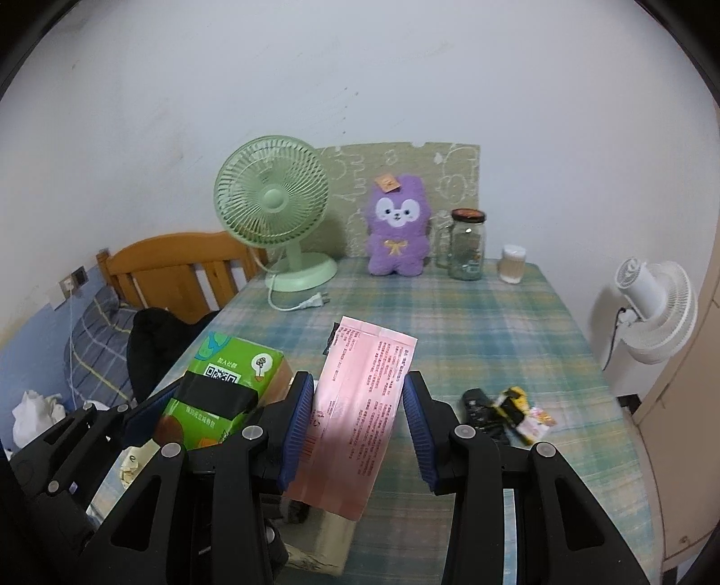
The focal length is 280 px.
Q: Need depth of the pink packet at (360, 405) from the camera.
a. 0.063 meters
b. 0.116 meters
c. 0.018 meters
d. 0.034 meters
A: b. 0.116 meters
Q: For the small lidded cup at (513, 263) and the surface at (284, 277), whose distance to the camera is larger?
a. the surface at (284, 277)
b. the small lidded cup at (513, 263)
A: a. the surface at (284, 277)
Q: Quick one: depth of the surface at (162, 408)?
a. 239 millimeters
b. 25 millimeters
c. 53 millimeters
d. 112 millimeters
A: d. 112 millimeters
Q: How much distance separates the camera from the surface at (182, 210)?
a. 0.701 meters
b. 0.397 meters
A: a. 0.701 meters
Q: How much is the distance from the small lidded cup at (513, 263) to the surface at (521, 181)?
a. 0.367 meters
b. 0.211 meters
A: b. 0.211 meters
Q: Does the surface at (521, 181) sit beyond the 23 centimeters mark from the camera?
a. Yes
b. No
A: a. Yes
